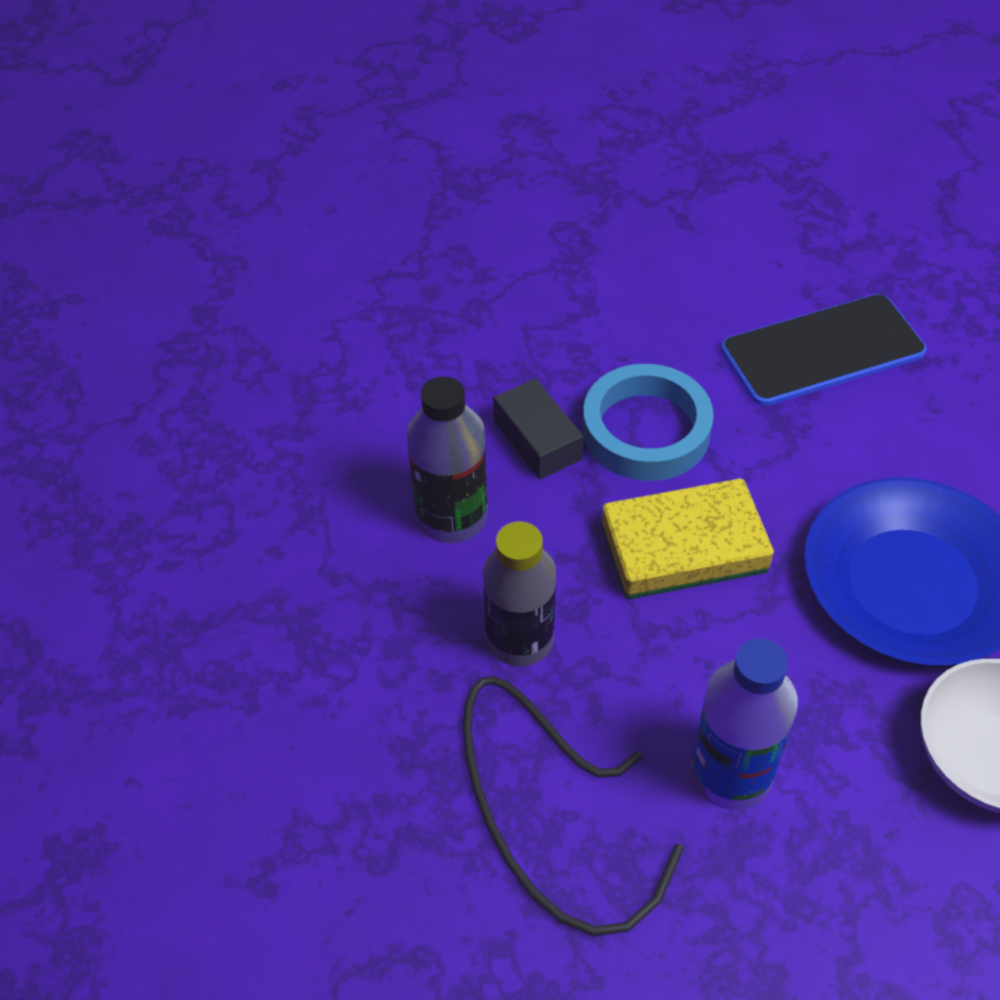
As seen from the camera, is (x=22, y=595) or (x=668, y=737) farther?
(x=22, y=595)

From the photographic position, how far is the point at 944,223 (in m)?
1.216

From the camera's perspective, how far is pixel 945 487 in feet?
3.306

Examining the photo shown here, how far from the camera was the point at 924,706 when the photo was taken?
0.882 m

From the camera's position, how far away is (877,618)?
0.961 metres

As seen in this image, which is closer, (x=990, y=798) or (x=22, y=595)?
(x=990, y=798)

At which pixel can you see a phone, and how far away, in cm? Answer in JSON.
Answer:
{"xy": [822, 349], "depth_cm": 111.4}

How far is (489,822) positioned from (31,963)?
29.5 cm

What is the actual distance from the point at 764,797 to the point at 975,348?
46.0 cm

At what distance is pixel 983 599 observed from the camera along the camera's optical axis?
3.171ft

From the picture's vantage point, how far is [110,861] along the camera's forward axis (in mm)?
864

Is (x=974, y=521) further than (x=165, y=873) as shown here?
Yes

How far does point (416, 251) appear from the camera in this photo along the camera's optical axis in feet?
3.952

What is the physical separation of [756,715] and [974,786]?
7.66 inches

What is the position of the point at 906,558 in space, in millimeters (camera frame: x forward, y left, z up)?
(991, -300, -43)

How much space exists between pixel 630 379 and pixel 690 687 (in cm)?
27.1

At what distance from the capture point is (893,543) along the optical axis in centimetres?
100.0

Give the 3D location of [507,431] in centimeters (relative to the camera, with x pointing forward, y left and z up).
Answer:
(106.3, -0.6, 5.4)
